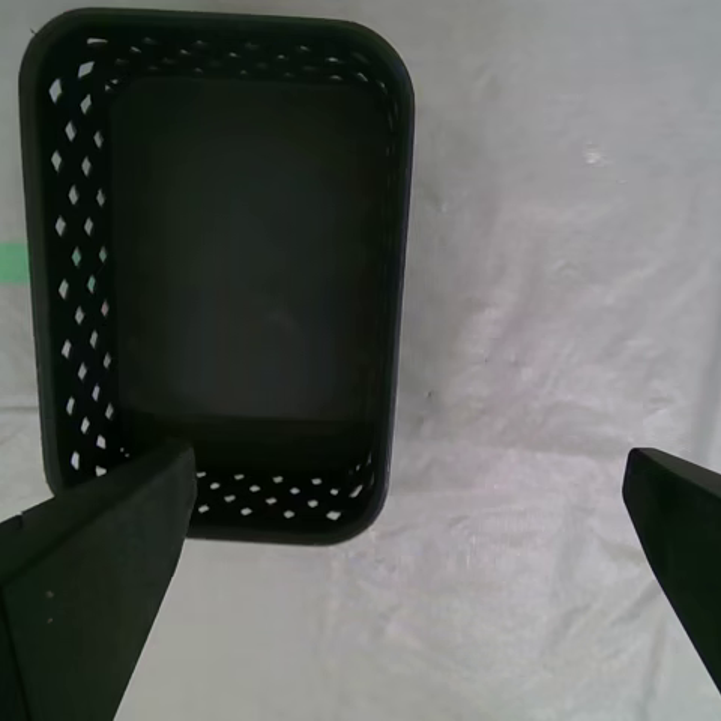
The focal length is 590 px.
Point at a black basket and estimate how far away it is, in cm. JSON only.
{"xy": [220, 158], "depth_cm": 25.5}
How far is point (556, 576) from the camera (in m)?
0.301
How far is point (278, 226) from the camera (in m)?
0.261
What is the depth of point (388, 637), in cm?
31.1
